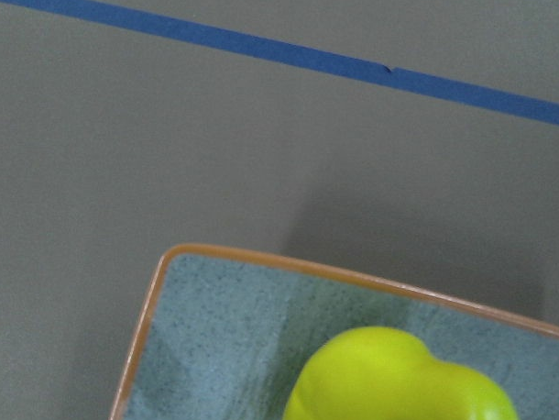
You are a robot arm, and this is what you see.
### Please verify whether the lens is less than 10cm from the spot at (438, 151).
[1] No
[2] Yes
[1]

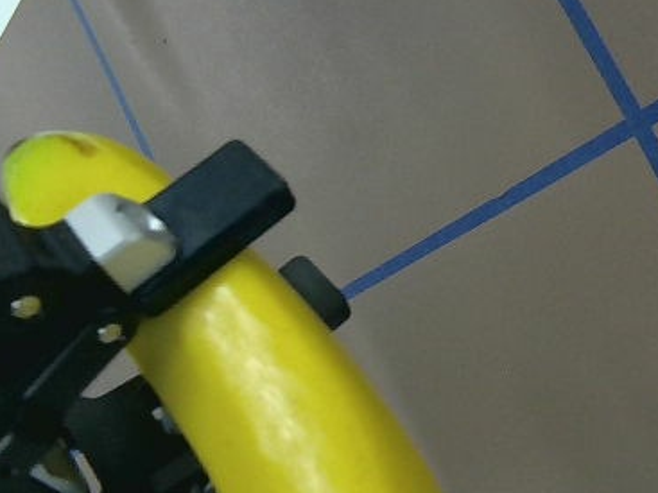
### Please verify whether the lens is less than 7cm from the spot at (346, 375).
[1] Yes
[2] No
[2]

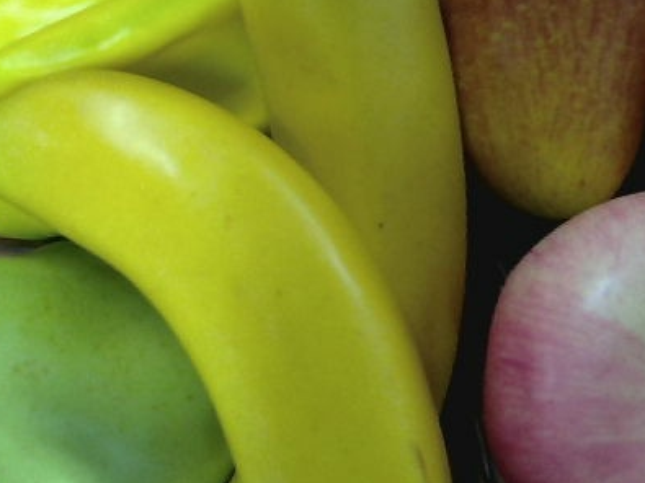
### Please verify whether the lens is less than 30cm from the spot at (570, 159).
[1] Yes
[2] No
[1]

